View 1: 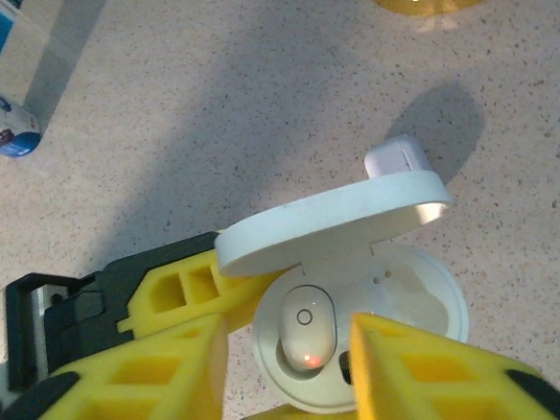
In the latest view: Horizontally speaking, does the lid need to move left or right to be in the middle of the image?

left

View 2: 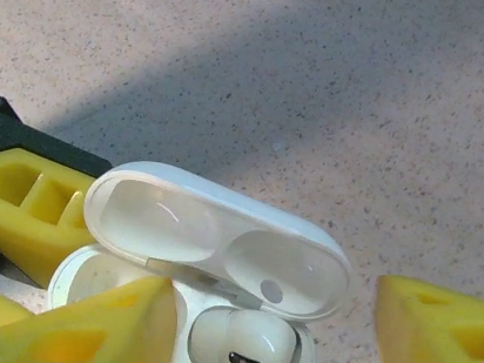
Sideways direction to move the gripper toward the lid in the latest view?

left

